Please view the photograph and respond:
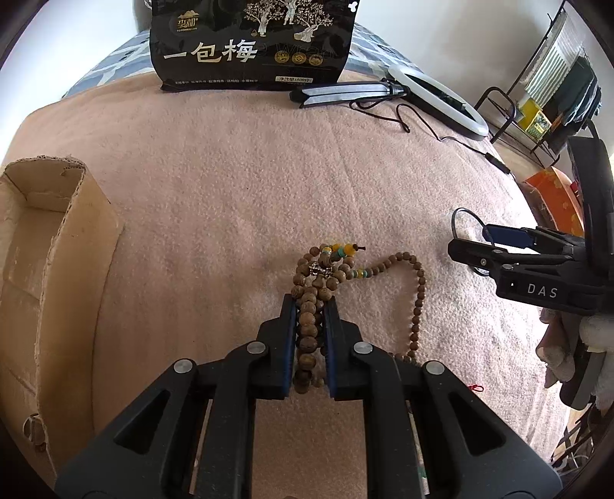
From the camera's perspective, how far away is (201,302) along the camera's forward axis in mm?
130

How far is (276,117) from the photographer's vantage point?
224 mm

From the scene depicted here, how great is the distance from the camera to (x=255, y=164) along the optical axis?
186 mm

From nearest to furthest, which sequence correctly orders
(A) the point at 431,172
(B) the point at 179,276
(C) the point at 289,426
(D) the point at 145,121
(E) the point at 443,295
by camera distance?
(C) the point at 289,426
(B) the point at 179,276
(E) the point at 443,295
(D) the point at 145,121
(A) the point at 431,172

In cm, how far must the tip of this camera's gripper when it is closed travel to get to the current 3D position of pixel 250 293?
3.6

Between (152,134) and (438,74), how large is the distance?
6.264 feet

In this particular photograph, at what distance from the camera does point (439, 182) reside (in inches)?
9.36

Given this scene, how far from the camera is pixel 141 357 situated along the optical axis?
0.340 ft

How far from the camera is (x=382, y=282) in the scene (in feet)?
0.53

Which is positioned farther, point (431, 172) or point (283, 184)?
point (431, 172)

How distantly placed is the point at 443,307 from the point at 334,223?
0.364 ft

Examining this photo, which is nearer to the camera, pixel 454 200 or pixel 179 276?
pixel 179 276

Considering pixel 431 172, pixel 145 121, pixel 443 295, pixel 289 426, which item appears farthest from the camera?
pixel 431 172

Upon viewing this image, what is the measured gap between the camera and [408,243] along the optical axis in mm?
183

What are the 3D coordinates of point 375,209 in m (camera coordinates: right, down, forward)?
(0.056, -0.028, 0.192)

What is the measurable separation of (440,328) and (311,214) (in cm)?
13.4

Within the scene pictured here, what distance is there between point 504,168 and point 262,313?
481mm

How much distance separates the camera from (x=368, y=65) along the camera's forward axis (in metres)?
0.42

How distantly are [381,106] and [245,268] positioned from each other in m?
0.30

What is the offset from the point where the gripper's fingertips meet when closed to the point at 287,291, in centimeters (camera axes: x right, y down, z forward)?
(-1.3, -0.4, 1.5)

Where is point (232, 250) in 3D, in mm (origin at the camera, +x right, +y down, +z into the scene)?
(-49, 5, 149)

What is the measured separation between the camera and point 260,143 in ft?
0.66

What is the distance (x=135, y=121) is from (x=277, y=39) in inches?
7.17

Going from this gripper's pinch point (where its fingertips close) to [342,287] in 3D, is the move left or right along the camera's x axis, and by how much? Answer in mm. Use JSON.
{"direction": "right", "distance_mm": 23}

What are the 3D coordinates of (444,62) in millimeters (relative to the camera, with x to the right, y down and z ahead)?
(984, -1295, 1122)

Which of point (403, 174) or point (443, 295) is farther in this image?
point (403, 174)

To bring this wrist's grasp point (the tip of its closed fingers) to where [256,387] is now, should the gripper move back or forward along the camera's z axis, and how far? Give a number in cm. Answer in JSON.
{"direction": "back", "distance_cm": 6.8}
